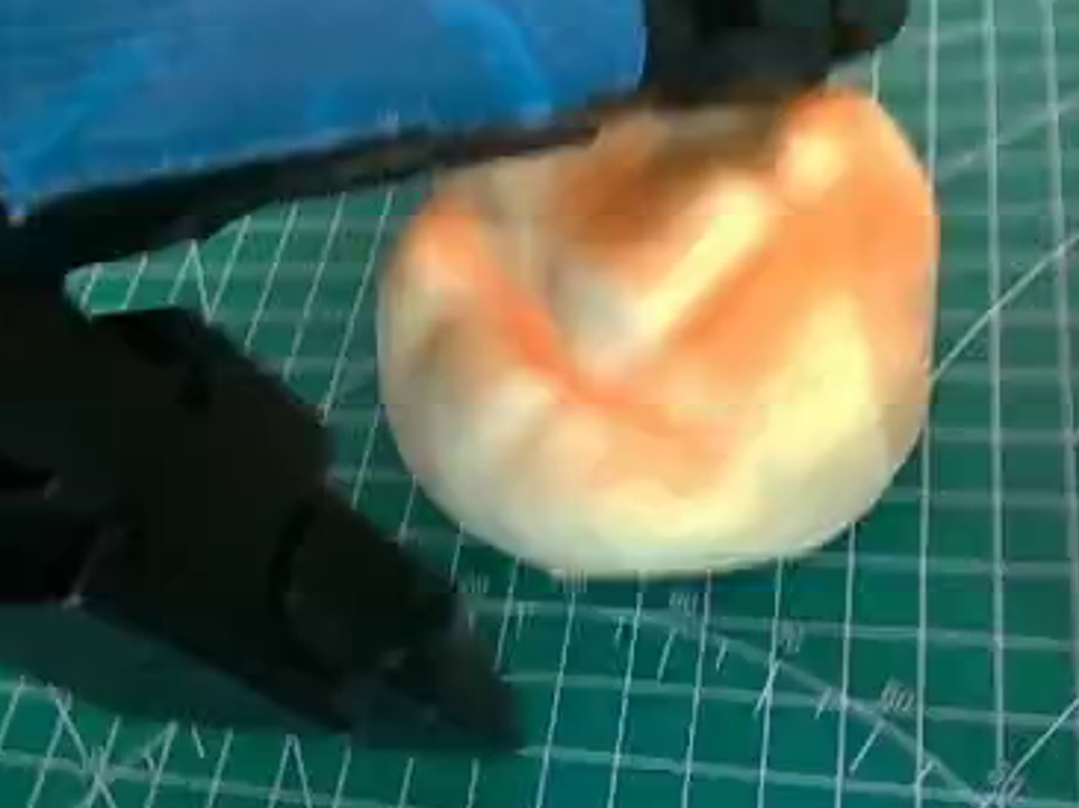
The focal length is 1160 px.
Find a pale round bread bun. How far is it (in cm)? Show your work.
Position in the image: (655, 337)
Edges: (383, 383), (932, 308)
Apparent size = sqrt((932 - 383)^2 + (383 - 308)^2) = 554 px
Physical size ≈ 7.1 cm
Distance = focal length * physical size / apparent size = 1160 * 7.1 / 554 = 14.9 cm
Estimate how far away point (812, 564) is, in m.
0.160
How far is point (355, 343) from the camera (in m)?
0.200
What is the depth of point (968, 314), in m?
0.175
